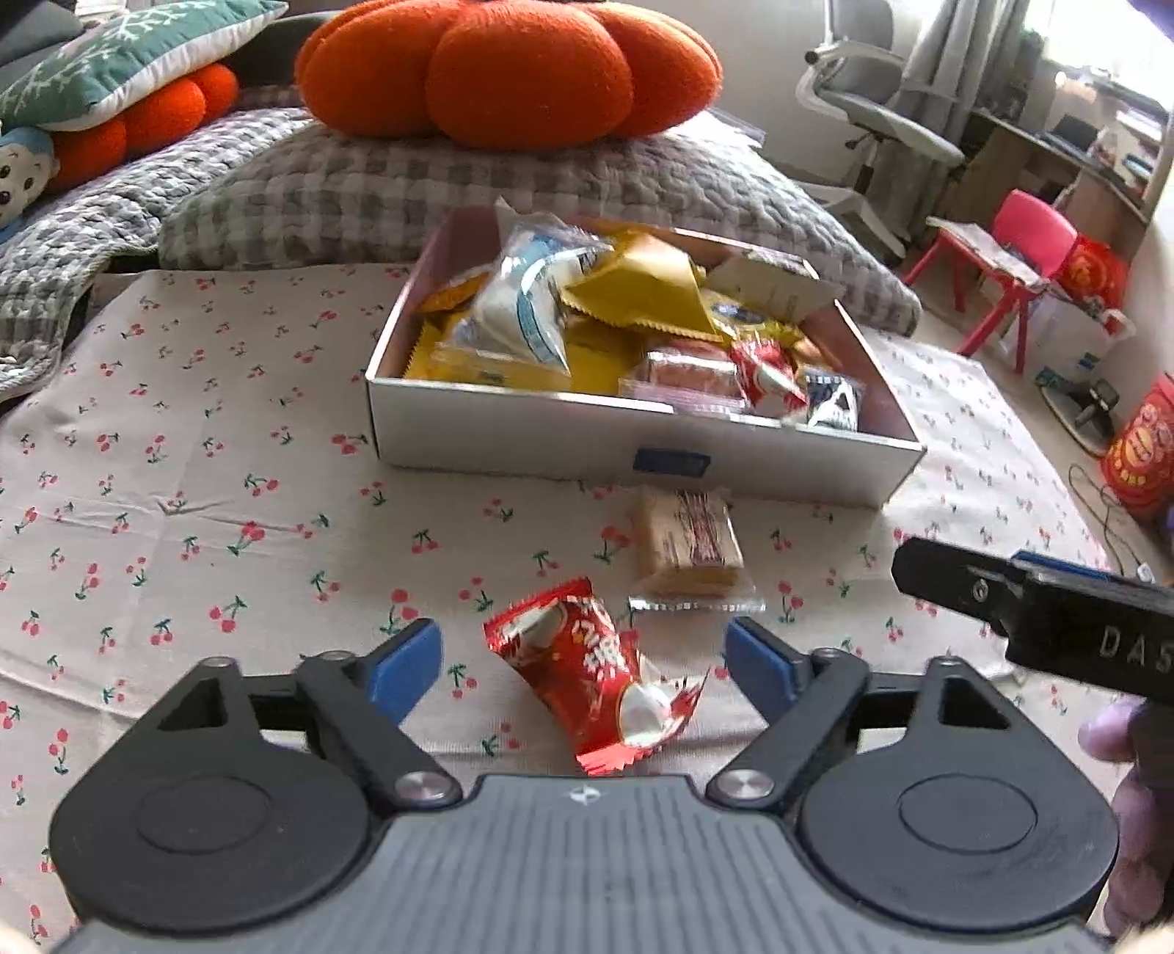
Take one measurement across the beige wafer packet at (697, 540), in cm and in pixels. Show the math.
Physical size ~ 4.7 cm
Opposite edges: (696, 608), (698, 490)
Size in the image = sqrt((698 - 696)**2 + (608 - 490)**2) = 118 px
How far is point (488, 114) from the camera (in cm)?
29.0
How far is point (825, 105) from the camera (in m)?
1.27
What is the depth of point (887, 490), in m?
0.25
